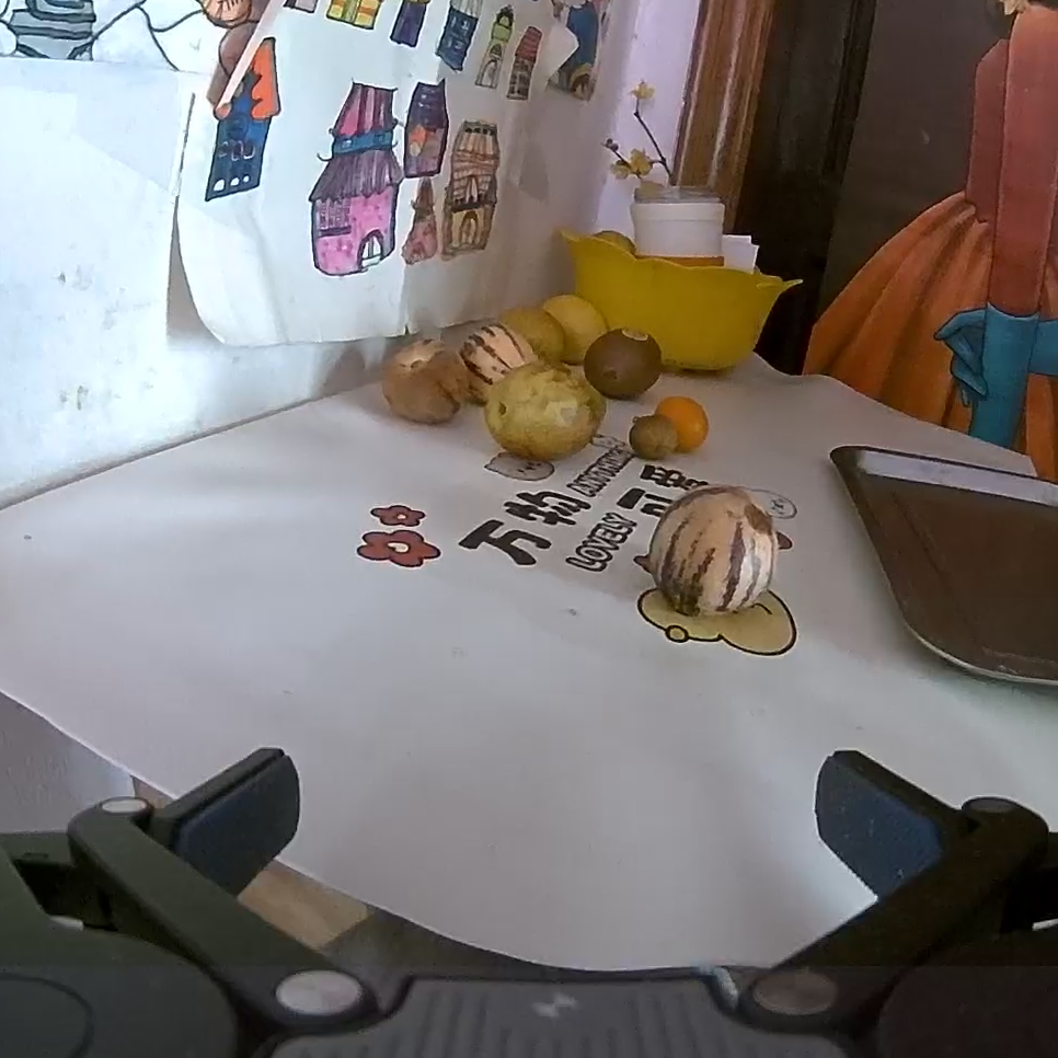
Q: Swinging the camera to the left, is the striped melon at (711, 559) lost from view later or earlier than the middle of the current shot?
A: Earlier
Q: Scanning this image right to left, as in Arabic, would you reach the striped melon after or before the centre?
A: Before
